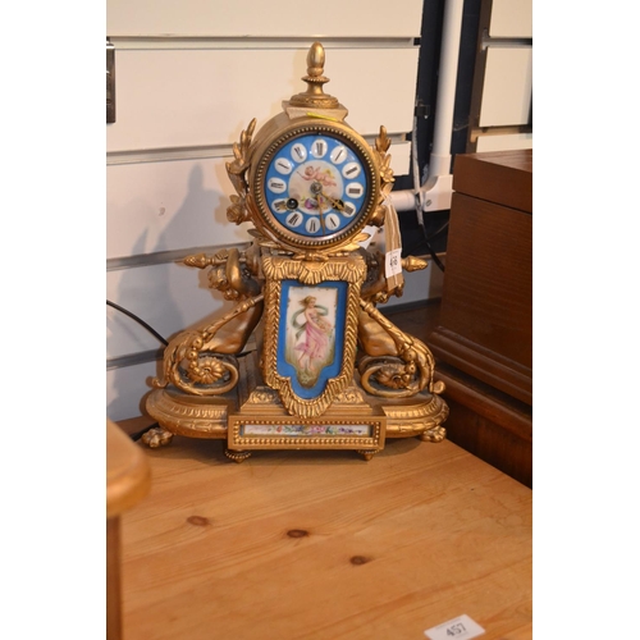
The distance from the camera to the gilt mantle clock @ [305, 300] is 1.3 meters.
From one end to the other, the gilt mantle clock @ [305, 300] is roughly 0.4 meters.
